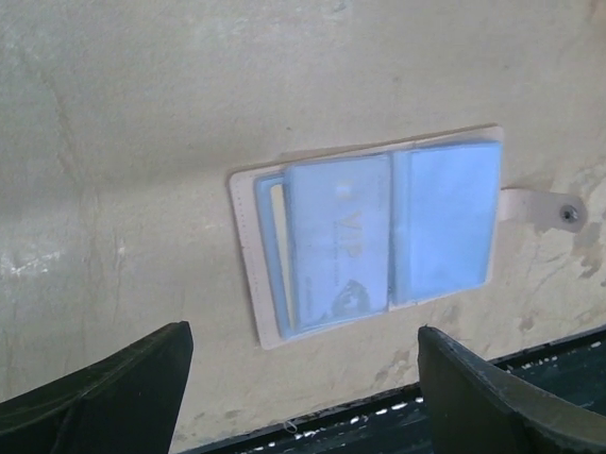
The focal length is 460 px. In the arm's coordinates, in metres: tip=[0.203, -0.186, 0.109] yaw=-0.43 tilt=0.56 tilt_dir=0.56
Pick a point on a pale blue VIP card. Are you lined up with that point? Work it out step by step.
Pale blue VIP card: at (337, 188)
Spot straight below the gripper: (247, 237)
Gap right in the picture ≈ 0.047 m
Gap up in the picture ≈ 0.024 m
Picture right, in the arm's axes = (cos(yaw), sin(yaw)) = (cos(-0.43), sin(-0.43)) = (0.909, -0.417)
Picture up, in the arm's axes = (-sin(yaw), cos(yaw)) = (0.417, 0.909)
Move = gap right × picture right + gap up × picture up = 0.047 × (0.909, -0.417) + 0.024 × (0.417, 0.909) = (0.053, 0.002) m
New position = tip + move = (0.203, -0.186) + (0.053, 0.002) = (0.256, -0.184) m
Distance to move = √(0.053² + 0.002²) = 0.053 m
Lined up (within 0.02 m)? 0.053 ≥ 0.02, so no
